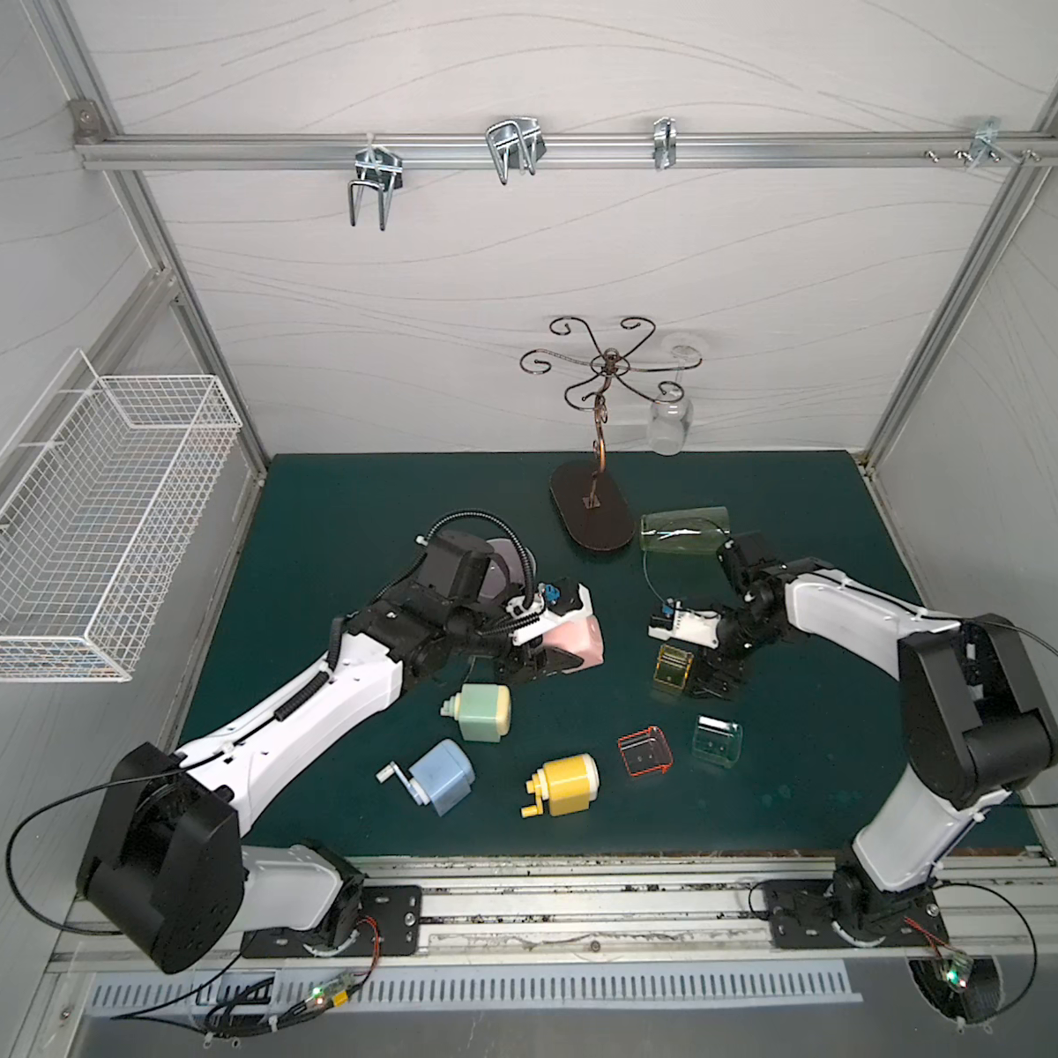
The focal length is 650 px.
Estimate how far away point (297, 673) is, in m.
0.524
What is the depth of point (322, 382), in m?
1.109
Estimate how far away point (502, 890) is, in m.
0.778
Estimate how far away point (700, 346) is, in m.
0.932
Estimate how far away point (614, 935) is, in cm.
74.5
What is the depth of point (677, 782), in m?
0.855
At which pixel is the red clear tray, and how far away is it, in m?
(646, 751), 0.879 m
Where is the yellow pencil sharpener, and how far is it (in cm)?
(562, 785), 77.4 cm
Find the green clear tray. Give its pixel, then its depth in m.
(717, 739), 0.892 m
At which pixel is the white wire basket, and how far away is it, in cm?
(68, 553), 69.9 cm
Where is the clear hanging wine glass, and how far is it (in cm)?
(670, 417), 100.6 cm
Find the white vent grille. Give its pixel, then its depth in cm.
(400, 990), 71.2 cm
